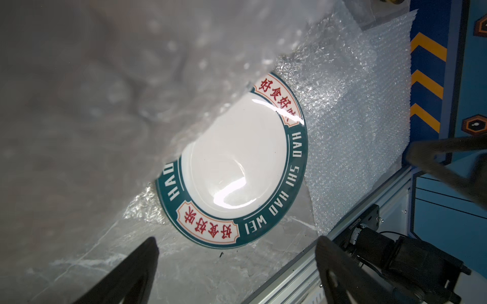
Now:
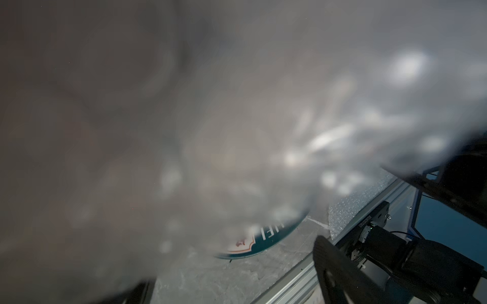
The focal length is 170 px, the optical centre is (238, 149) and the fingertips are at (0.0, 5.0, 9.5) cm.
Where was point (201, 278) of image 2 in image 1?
[194, 271]
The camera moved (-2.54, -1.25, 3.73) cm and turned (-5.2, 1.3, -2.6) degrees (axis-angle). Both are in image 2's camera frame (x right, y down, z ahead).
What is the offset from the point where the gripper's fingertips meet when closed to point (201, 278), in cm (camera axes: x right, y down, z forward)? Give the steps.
Same point in image 1: (194, 271)
Lens distortion: small
With the camera's turn undone = (194, 271) rotated by (5.2, -1.3, 2.6) degrees = (188, 248)
Disparity in y = 248 − 278 = -30 px
Pixels from centre = 248 − 149 = 99 px
Depth = (focal length × move down − pixels from centre × move ahead) / disparity = (170 × (-1.25) − 99 × 3.73) / (-30) = (-212.5 − 369.27) / (-30) = -581.77 / (-30) = 19.4 cm
Right of the camera ≈ -4.2 cm
Down from the camera ≈ 13.8 cm
Offset = (right, down, depth) − fingertips = (-4.2, 13.8, 19.4) − (0.0, 5.0, 9.5) = (-4.2, 8.8, 9.9) cm
Would closing now pinch that exact spot? no
